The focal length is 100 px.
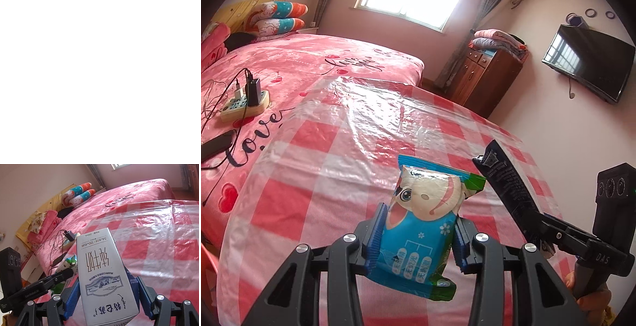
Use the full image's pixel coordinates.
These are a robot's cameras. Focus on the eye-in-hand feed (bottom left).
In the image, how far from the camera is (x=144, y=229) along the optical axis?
23.7 centimetres

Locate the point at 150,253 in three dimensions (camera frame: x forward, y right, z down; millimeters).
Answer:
(177, 101, 15)

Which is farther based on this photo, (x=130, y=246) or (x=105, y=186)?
(x=105, y=186)

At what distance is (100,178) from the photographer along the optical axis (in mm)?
2483

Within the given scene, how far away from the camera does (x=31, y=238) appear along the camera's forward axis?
4.869ft

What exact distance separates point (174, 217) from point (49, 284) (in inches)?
12.82

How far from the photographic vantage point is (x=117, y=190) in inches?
52.80

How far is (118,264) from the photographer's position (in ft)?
0.344

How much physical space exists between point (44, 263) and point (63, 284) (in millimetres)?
750

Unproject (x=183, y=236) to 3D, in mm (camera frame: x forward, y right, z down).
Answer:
(152, 176, -23)

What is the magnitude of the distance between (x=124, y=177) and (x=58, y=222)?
2.014 m

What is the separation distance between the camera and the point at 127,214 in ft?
1.139

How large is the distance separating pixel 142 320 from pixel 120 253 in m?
0.153

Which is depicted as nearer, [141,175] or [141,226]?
[141,226]

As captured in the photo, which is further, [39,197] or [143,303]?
[39,197]

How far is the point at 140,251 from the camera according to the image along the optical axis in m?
0.194

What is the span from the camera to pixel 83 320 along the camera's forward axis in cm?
14.6
